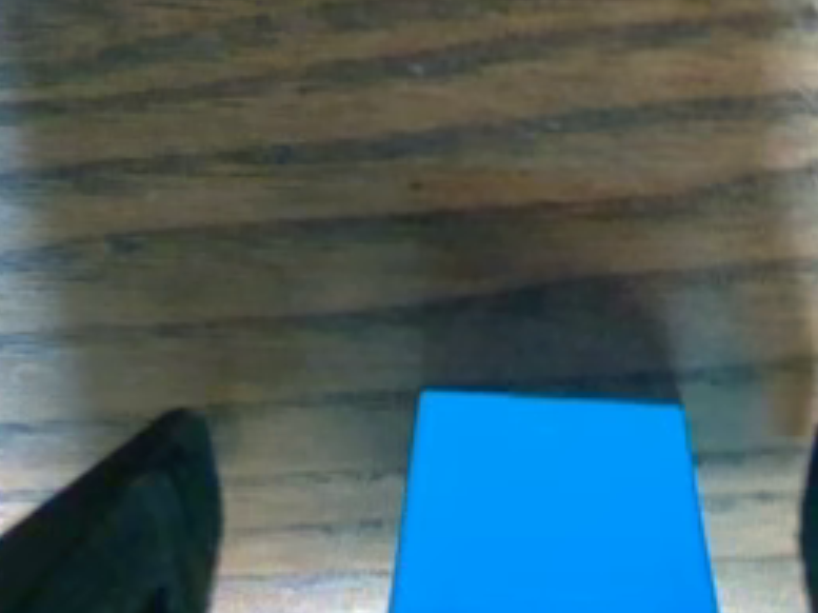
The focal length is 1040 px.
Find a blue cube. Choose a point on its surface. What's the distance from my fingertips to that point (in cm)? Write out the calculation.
Where the fingertips would meet: at (507, 474), depth: about 9.9 cm
Blue cube: at (554, 605), depth: about 7.9 cm
Ahead = object depth - fingertip depth = 7.9 - 9.9 = -2.0 cm
Right of the fingertips: about 0.4 cm
Down from the fingertips: about 0.4 cm
Distance = sqrt(ahead^2 + right^2 + down^2) = sqrt((-2.0)^2 + 0.4^2 + 0.4^2) = 2.1 cm
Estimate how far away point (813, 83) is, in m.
0.08
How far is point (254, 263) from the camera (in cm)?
9.2
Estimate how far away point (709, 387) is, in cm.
9.8
